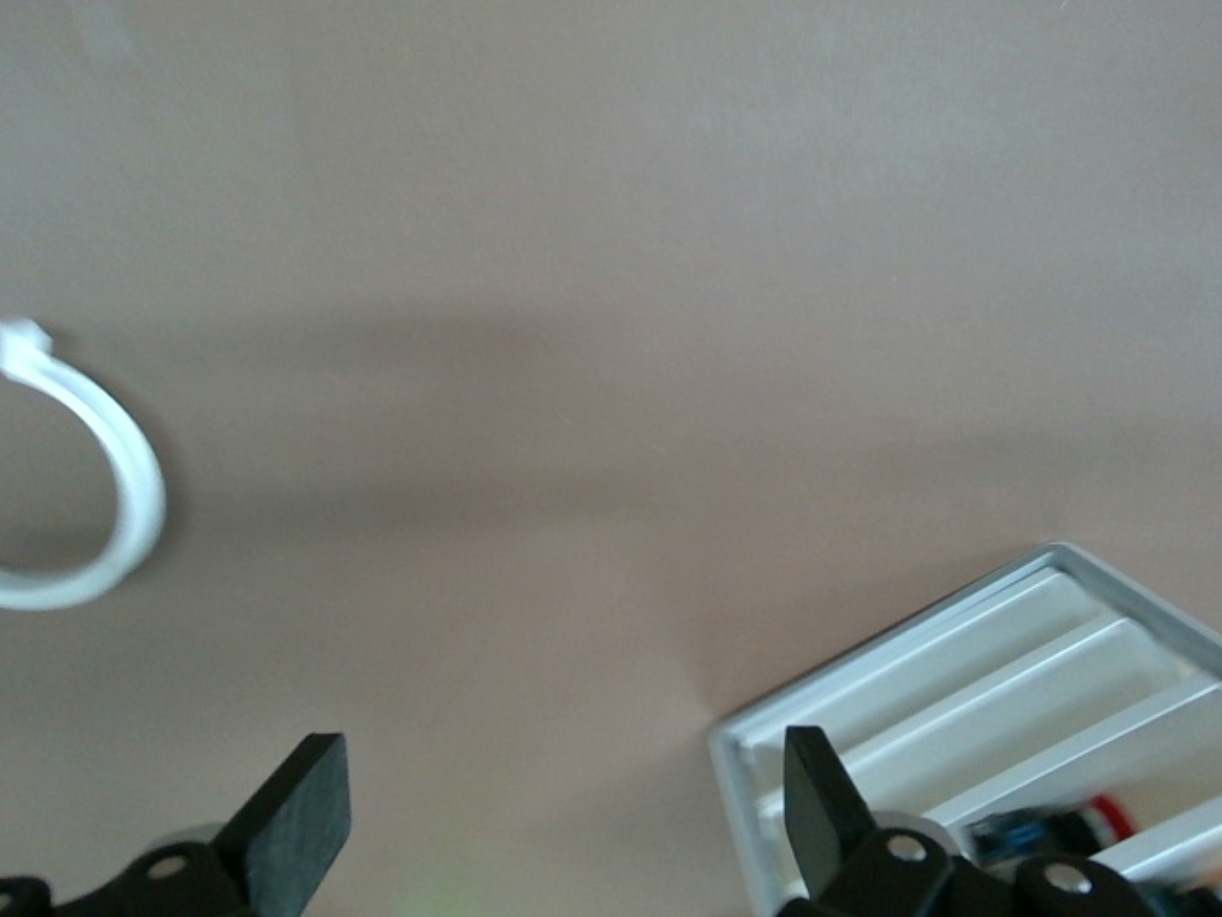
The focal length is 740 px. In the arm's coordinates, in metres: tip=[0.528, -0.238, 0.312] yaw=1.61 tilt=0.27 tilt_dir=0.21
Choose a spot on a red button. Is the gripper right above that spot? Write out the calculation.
Red button: pixel (1110, 816)
Going straight down, the gripper lands at: (574, 392)
Offset right in the image ~ 0.263 m
Offset up in the image ~ -0.184 m
Image right, in the arm's axes = (cos(yaw), sin(yaw)) = (cos(1.61), sin(1.61)) = (-0.039, 0.999)
Image up, in the arm's axes = (-sin(yaw), cos(yaw)) = (-0.999, -0.039)
Move = offset right * image right + offset up * image up = 0.263 * (-0.039, 0.999) + (-0.184) * (-0.999, -0.039) = (0.174, 0.270) m
New position = tip + move = (0.528, -0.238) + (0.174, 0.270) = (0.702, 0.032) m
Length of the move = sqrt(0.174**2 + 0.270**2) = 0.321 m
Lined up (within 0.02 m)? 0.321 >= 0.02, so no
